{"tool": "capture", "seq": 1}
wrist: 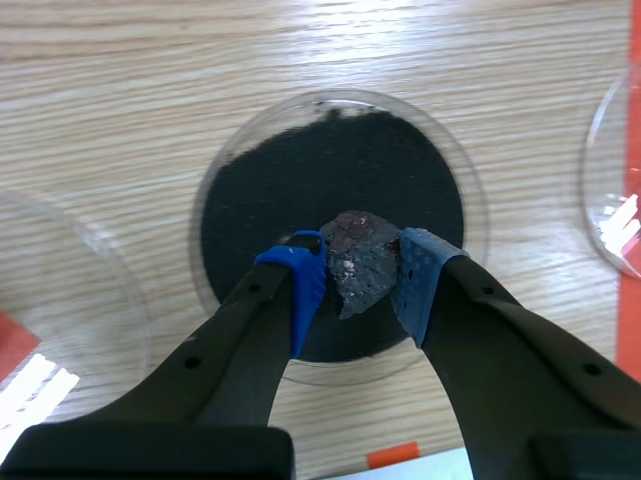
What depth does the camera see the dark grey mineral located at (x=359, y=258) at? Somewhere near 135 mm.
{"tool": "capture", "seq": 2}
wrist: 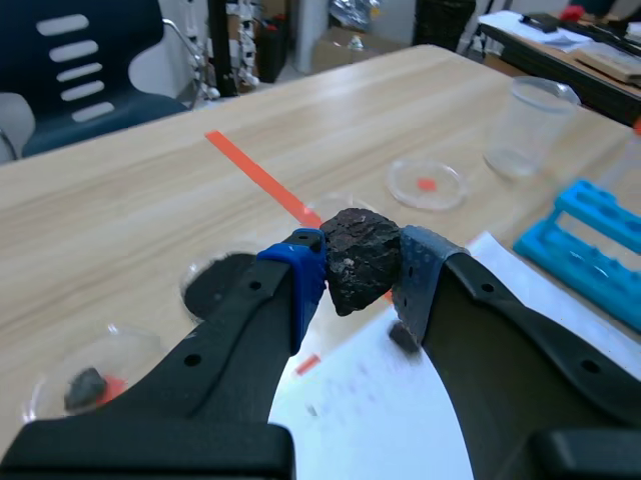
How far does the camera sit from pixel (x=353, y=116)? About 555 mm from the camera.
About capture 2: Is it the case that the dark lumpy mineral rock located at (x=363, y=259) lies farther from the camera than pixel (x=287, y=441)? Yes.
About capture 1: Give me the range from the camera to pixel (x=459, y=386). 103 mm from the camera.
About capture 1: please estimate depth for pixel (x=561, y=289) Around 146 mm.
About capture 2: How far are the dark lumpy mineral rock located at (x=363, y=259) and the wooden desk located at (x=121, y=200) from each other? Roughly 348 mm in a straight line.
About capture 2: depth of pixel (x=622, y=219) It's about 325 mm away.
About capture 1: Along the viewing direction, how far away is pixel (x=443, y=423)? Its depth is about 152 mm.
